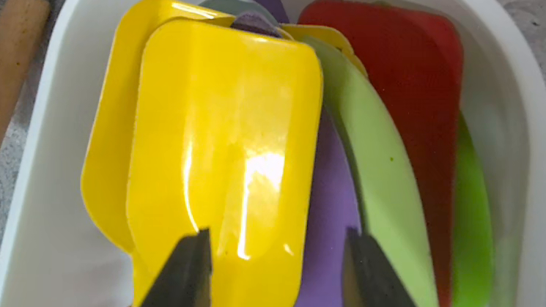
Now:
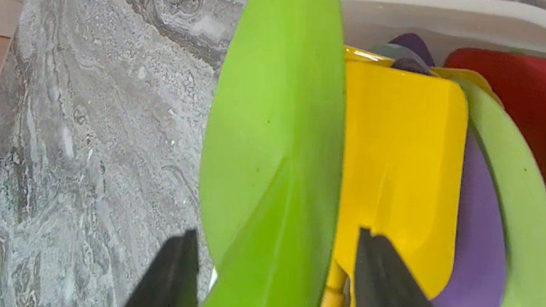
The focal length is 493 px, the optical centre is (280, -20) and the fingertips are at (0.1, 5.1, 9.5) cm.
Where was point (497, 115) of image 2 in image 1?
[359, 84]
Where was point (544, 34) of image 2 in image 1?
out of view
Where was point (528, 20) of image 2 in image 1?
out of view
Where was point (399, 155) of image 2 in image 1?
[234, 148]
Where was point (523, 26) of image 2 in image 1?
out of view
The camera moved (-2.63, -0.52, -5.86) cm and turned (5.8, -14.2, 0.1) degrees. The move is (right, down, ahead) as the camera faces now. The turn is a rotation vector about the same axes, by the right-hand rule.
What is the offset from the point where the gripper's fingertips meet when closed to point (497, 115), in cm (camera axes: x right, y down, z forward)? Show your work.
Same point in image 1: (359, 84)
Lens distortion: small, but non-square pixels can throw off triangulation
Estimated depth ≈ 18.9 cm
Right of the camera ≈ 8.4 cm
Down from the camera ≈ 4.8 cm
From the fingertips = (right, down, depth) − fingertips = (8.4, 4.8, 18.9) − (0.1, 5.1, 9.5) = (8.3, -0.3, 9.4) cm
Would the fingertips close on that exact spot? no
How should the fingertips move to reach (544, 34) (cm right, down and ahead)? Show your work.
Same point in image 1: out of view, so can't triangulate
Estimated depth ≈ 18.1 cm
Right of the camera ≈ 9.8 cm
Down from the camera ≈ 1.8 cm
From the fingertips = (right, down, depth) − fingertips = (9.8, 1.8, 18.1) − (0.1, 5.1, 9.5) = (9.7, -3.3, 8.6) cm
Would the fingertips close on that exact spot? no
